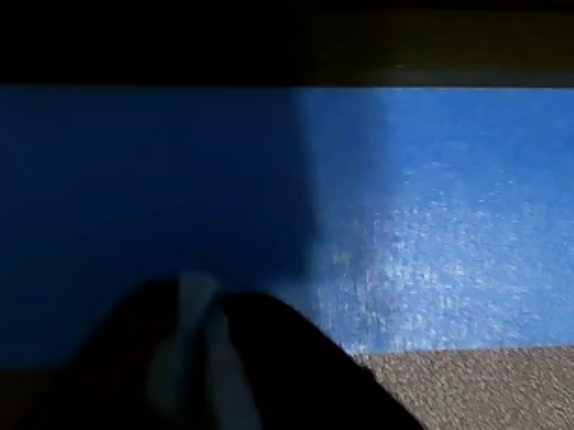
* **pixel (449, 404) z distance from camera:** 5.1 in
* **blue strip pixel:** (556, 214)
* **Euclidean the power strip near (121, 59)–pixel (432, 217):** power strip not visible
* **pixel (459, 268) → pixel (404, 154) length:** 0.9 in
